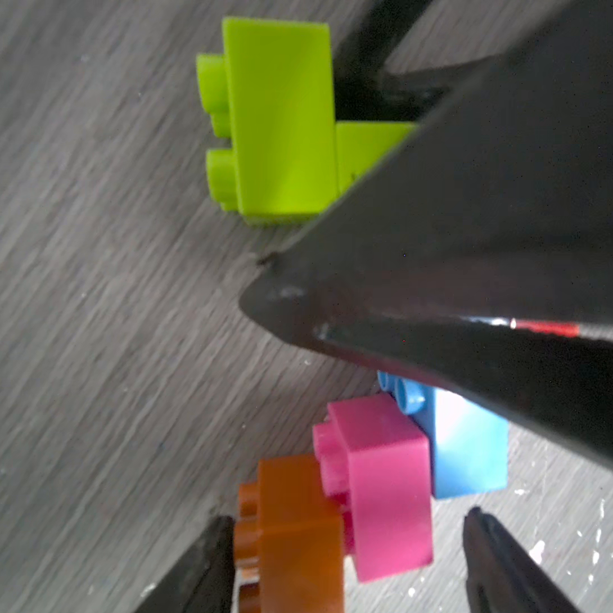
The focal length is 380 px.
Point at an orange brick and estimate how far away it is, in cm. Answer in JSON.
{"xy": [300, 560], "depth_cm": 8.1}
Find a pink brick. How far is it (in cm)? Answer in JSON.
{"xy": [381, 485], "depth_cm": 8.2}
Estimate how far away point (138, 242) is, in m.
0.094
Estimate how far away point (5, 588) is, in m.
0.098
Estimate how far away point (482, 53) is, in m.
0.108
